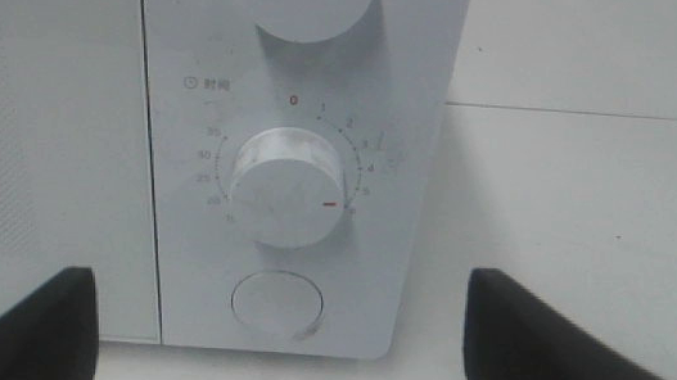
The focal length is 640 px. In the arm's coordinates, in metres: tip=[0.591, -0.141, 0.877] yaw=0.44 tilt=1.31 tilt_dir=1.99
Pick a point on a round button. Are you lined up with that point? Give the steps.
Round button: at (278, 304)
Spot straight below the gripper: below the image
Offset right in the image ≈ 0.009 m
Offset up in the image ≈ 0.087 m
Image right, in the arm's axes = (cos(yaw), sin(yaw)) = (cos(0.44), sin(0.44)) = (0.905, 0.426)
Image up, in the arm's axes = (-sin(yaw), cos(yaw)) = (-0.426, 0.905)
Move = offset right · image right + offset up · image up = 0.009 · (0.905, 0.426) + 0.087 · (-0.426, 0.905) = (-0.029, 0.083) m
New position = tip + move = (0.591, -0.141) + (-0.029, 0.083) = (0.562, -0.058) m
Distance to move = √((-0.029)² + 0.083²) = 0.088 m
Lined up (within 0.02 m)? 0.088 ≥ 0.02, so no
